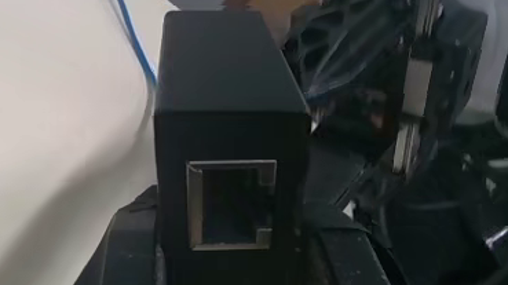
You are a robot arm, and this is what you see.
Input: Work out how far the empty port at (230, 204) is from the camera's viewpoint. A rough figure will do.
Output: 7 cm.
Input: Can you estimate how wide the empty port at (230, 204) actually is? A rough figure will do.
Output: 1 cm.
